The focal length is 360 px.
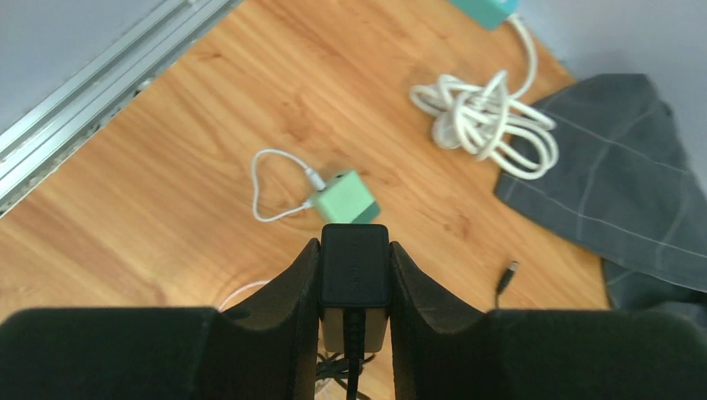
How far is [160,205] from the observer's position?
0.271 m

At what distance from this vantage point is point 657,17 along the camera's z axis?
0.348 meters

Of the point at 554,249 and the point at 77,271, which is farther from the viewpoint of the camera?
the point at 554,249

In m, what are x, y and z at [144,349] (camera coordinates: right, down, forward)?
(-0.020, 0.013, 0.032)

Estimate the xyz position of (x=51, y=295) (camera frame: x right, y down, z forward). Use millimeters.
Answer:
(-210, 63, 242)

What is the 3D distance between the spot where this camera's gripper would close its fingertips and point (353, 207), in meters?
0.137

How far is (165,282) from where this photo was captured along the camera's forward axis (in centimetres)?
26.5

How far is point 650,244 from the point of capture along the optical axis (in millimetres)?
391

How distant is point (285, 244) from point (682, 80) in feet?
1.454

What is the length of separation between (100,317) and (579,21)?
494mm

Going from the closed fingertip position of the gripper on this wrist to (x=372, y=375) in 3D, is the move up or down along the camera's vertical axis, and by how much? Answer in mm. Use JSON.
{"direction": "down", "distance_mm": 128}

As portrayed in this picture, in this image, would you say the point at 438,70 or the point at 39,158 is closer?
the point at 39,158

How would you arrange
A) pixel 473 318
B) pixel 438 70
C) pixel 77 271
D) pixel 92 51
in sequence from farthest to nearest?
1. pixel 438 70
2. pixel 92 51
3. pixel 77 271
4. pixel 473 318

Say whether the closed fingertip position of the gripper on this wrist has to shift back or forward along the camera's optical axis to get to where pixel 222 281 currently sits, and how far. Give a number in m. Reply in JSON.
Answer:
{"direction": "forward", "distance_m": 0.128}

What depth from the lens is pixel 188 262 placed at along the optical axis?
0.891 feet

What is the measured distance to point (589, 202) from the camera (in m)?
0.395

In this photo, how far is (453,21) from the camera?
0.380 m

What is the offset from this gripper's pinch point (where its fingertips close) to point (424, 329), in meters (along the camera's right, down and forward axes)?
(0.012, 0.004, -0.086)

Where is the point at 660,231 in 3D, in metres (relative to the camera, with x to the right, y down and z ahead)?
(0.330, 0.030, 0.390)

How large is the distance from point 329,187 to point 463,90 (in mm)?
150

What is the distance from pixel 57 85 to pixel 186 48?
0.333 feet

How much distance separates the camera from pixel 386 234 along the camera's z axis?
0.137 metres

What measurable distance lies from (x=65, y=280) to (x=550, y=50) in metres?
0.522

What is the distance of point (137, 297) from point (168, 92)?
159 millimetres

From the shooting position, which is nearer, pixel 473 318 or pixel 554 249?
pixel 473 318

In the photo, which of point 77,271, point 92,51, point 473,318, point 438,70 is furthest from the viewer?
point 438,70

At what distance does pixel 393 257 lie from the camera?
0.125 meters
